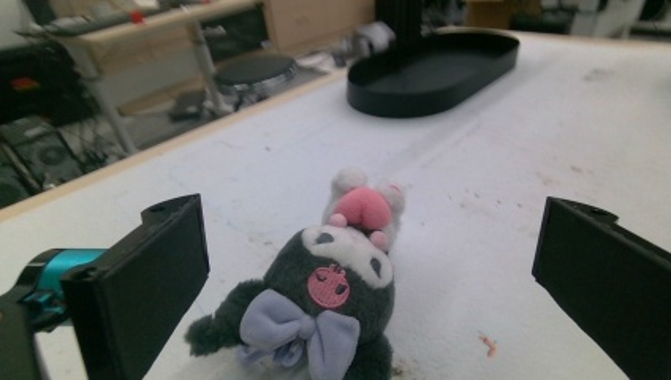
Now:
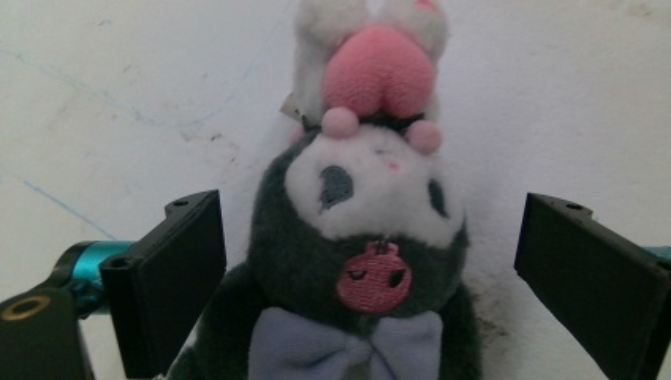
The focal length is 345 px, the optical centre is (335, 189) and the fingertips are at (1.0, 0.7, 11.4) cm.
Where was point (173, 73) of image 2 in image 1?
[259, 208]
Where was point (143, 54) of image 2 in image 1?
[247, 197]
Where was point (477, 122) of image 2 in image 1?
[428, 270]
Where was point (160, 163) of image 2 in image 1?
[228, 248]
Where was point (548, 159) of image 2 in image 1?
[468, 300]
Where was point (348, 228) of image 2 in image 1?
[323, 253]
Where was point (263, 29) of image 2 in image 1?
[318, 200]
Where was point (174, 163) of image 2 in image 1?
[236, 250]
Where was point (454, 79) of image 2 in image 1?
[420, 246]
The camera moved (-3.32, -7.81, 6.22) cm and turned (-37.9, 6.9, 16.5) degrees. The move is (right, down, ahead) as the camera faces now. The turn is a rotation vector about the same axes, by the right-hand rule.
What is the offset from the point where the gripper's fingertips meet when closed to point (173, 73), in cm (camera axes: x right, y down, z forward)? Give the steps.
Match in image 1: (259, 208)
Lens distortion: small
Corrected for the turn = (259, 208) rotated by (37.9, -6.9, -16.5) degrees = (166, -14)
Parallax in y = -14 - 73 = -87 px
Pixels from centre = -14 - 189 = -203 px
Depth = (focal length * move down - pixels from centre * move ahead) / parallax = (345 * (-7.81) - (-203) * 6.22) / (-87) = (-2694.45 - (-1262.66)) / (-87) = -1431.79 / (-87) = 16.5 cm
Right of the camera = (x - centre x) * depth / focal length = (173 - 335) * 16.5 / 345 = -7.7 cm
Down from the camera = (y - centre y) * depth / focal length = (73 - 189) * 16.5 / 345 = -5.5 cm
From the fingertips = (right, down, depth) - fingertips = (-7.7, -5.5, 16.5) - (1.0, 0.7, 11.4) = (-8.7, -6.2, 5.1) cm
Would the fingertips close on that exact spot? no
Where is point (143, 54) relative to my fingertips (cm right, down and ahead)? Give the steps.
Match in image 1: (247, 197)
Lens distortion: small
Corrected for the turn = (247, 197) rotated by (37.9, -6.9, -16.5) degrees = (144, -25)
Parallax in y = -25 - 54 = -79 px
Pixels from centre = -25 - 189 = -214 px
Depth = (focal length * move down - pixels from centre * move ahead) / parallax = (345 * (-7.81) - (-214) * 6.22) / (-79) = (-2694.45 - (-1331.08)) / (-79) = -1363.37 / (-79) = 17.3 cm
Right of the camera = (x - centre x) * depth / focal length = (143 - 335) * 17.3 / 345 = -9.6 cm
Down from the camera = (y - centre y) * depth / focal length = (54 - 189) * 17.3 / 345 = -6.8 cm
From the fingertips = (right, down, depth) - fingertips = (-9.6, -6.8, 17.3) - (1.0, 0.7, 11.4) = (-10.6, -7.5, 5.9) cm
Would the fingertips close on that exact spot? no
